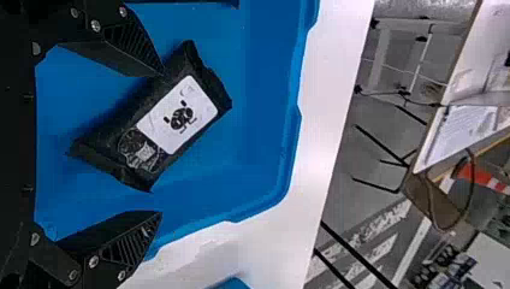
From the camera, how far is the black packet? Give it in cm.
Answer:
22.0
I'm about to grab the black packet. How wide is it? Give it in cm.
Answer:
6.9
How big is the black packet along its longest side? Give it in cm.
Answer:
12.8
